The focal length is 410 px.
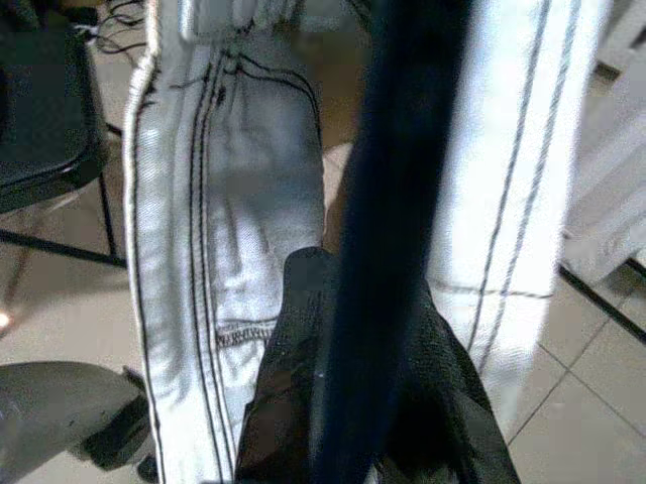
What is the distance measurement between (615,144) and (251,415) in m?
0.906

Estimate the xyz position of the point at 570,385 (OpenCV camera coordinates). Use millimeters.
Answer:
(506, 303, 823)

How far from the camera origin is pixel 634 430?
788 millimetres

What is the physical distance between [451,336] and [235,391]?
0.067 meters

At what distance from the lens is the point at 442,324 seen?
75mm

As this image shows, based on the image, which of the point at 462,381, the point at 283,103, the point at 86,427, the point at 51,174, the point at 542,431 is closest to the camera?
the point at 462,381

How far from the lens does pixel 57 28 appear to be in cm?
75.7

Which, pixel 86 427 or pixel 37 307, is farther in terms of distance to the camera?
pixel 37 307

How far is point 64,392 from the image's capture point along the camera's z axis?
397mm

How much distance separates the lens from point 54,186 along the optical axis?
61.4 cm

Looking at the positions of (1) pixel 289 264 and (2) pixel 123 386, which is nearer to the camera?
(1) pixel 289 264

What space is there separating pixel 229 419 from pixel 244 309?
0.031 m

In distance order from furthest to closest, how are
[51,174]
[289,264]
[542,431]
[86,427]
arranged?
[542,431] > [51,174] > [86,427] > [289,264]

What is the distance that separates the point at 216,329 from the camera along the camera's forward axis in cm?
11.5

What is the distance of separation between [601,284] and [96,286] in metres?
1.125

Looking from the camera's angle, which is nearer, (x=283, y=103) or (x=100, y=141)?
(x=283, y=103)

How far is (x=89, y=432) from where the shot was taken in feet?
1.374

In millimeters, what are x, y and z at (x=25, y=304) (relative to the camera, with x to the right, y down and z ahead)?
(-644, 146, 881)

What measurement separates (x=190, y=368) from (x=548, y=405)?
2.941ft

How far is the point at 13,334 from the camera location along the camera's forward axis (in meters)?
0.852

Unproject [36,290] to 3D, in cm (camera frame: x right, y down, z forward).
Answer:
(-62.6, 11.8, 89.0)

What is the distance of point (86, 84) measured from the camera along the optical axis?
0.700 metres
